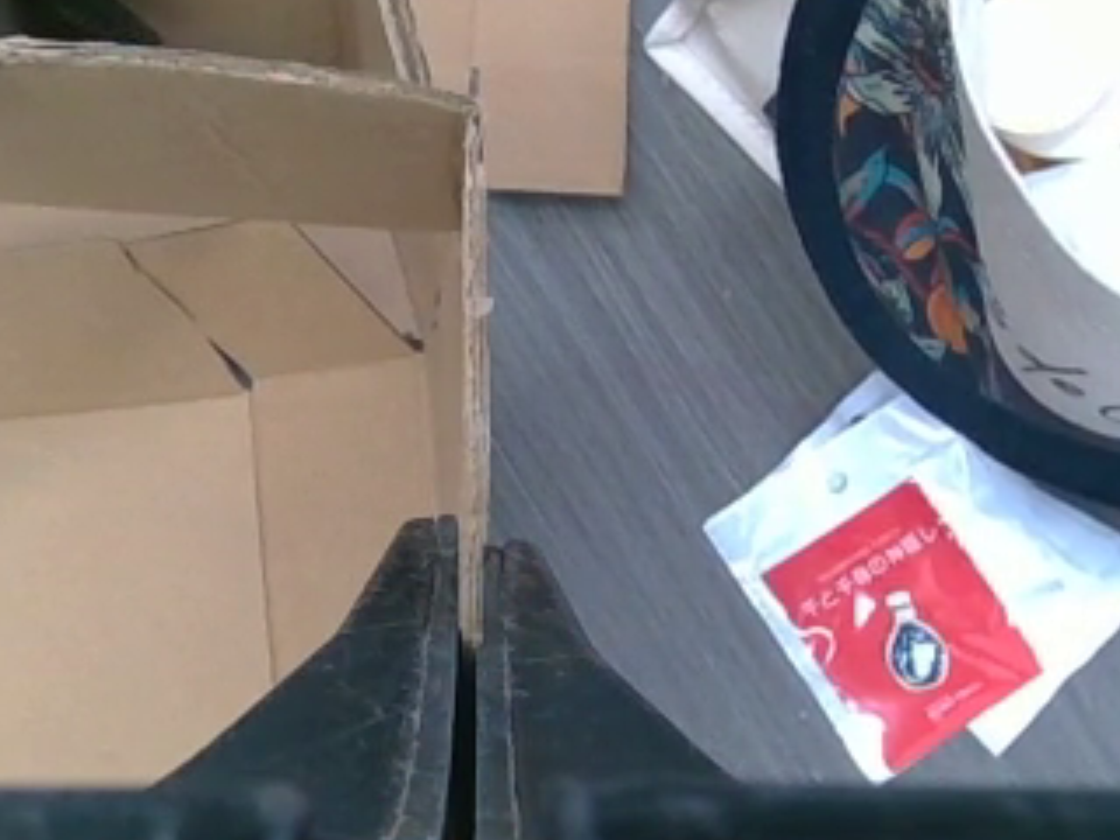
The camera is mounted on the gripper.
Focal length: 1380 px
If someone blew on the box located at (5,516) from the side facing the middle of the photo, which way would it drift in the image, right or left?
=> left
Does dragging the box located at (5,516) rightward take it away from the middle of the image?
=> no
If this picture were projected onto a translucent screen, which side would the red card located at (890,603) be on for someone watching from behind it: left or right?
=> left
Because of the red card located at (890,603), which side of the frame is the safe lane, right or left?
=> left
